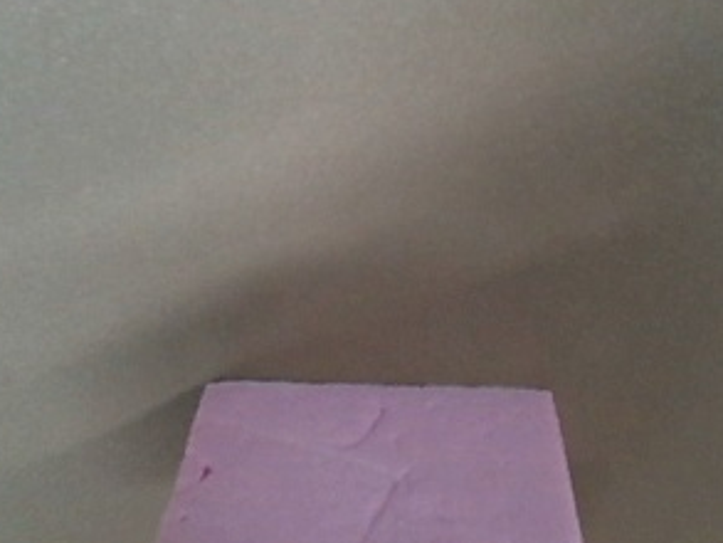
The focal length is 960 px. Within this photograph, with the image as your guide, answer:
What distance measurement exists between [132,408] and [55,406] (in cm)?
1.3

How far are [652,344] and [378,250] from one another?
5.0cm

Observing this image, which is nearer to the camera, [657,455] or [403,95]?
[403,95]

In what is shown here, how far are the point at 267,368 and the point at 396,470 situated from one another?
0.105 feet

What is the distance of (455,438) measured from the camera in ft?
0.51

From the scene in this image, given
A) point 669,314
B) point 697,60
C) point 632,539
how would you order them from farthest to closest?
point 632,539, point 669,314, point 697,60

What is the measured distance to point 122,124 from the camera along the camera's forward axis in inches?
5.75

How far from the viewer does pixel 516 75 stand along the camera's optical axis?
0.458 feet

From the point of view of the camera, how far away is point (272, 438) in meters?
0.15

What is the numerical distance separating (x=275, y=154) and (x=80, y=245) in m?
0.04

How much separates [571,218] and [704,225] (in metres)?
0.02

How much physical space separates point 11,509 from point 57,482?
0.01m

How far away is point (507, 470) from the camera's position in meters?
0.15

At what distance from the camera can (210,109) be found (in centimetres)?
14.4

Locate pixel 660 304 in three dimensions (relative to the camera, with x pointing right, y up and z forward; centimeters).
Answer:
(5.0, -0.6, 15.8)

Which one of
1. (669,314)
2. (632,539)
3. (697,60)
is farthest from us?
(632,539)

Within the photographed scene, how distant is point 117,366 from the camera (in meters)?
0.17

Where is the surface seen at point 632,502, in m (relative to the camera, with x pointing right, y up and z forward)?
(0.052, -0.044, 0.179)

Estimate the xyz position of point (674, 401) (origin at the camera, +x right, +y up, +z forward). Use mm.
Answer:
(56, -23, 167)

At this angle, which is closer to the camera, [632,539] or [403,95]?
[403,95]

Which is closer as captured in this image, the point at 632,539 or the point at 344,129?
the point at 344,129

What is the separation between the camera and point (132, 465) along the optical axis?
0.18 metres

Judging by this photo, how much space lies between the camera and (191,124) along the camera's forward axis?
0.15 meters
